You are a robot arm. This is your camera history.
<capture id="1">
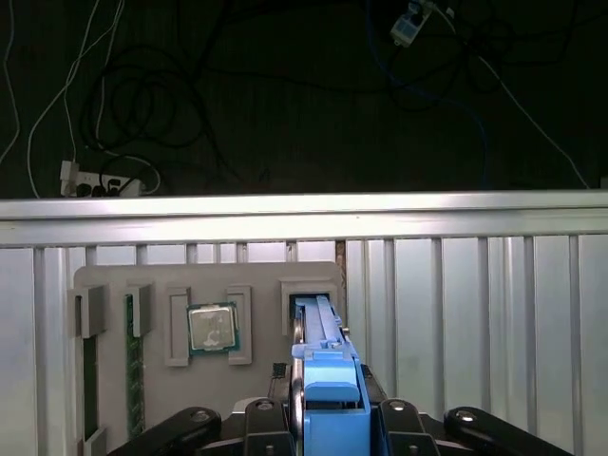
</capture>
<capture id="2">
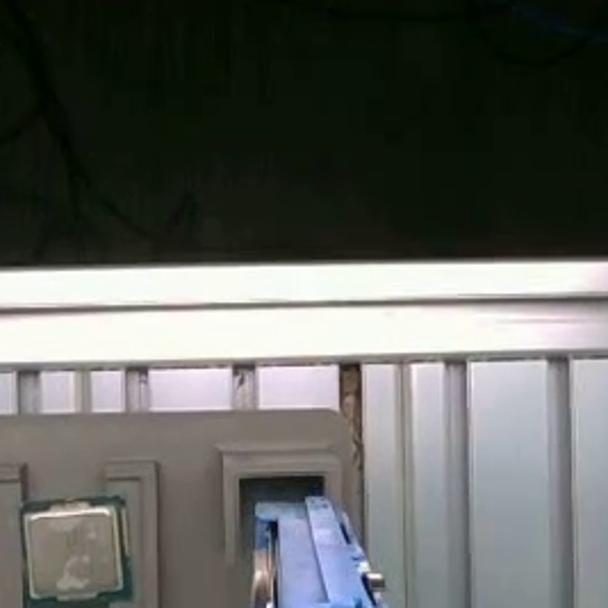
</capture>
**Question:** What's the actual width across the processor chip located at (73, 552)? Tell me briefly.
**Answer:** Around 35 millimeters, I'd say.

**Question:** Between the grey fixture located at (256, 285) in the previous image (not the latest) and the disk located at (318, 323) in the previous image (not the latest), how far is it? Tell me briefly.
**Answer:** Approximately 107 millimeters.

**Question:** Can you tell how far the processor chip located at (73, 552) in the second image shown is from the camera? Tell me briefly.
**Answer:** Its depth is about 312 millimeters.

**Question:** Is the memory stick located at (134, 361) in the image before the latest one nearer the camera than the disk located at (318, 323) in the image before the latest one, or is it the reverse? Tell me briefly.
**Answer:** That's the disk.

